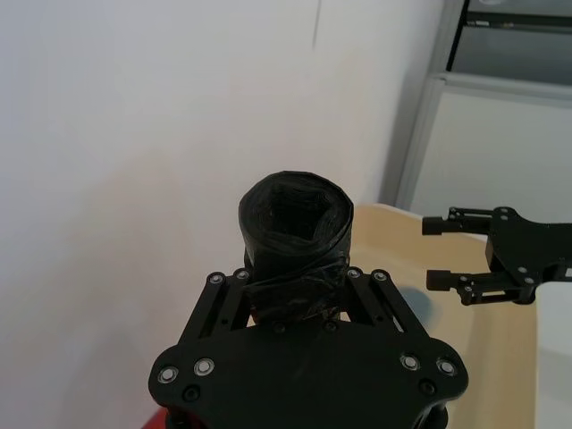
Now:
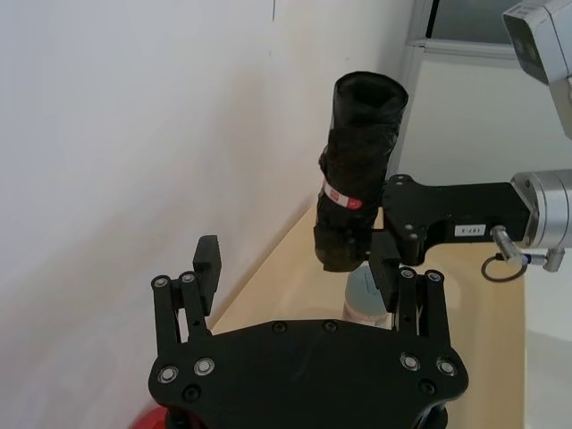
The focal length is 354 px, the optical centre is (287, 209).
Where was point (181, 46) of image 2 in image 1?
[238, 62]
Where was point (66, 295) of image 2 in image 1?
[122, 272]
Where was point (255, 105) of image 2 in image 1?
[291, 120]
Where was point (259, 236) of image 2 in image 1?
hidden
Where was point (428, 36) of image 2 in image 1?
[448, 69]
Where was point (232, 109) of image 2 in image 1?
[272, 122]
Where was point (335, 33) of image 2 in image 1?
[364, 61]
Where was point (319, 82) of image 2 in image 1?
[347, 105]
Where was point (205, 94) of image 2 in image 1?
[251, 106]
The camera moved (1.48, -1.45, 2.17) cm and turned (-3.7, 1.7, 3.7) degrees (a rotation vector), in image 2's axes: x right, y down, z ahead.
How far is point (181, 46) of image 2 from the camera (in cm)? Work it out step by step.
Same point in image 1: (238, 62)
Lens distortion: small
Corrected for the turn = (238, 62) rotated by (3.7, -1.7, -3.7) degrees = (215, 38)
Parallax in x = 215 - 181 = 34 px
Pixels from centre = 215 - 287 = -72 px
Depth = (focal length × move right - pixels from centre × move ahead) / parallax = (354 × 1.48 - (-72) × 2.17) / 34 = (523.92 - (-156.24)) / 34 = 680.16 / 34 = 20.0 cm
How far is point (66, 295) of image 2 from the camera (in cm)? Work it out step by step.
Same point in image 1: (122, 272)
Lens distortion: small
Corrected for the turn = (122, 272) rotated by (3.7, -1.7, -3.7) degrees = (115, 260)
Parallax in x = 115 - 66 = 49 px
Pixels from centre = 115 - 287 = -172 px
Depth = (focal length × move right - pixels from centre × move ahead) / parallax = (354 × 1.48 - (-172) × 2.17) / 49 = (523.92 - (-373.24)) / 49 = 897.16 / 49 = 18.3 cm
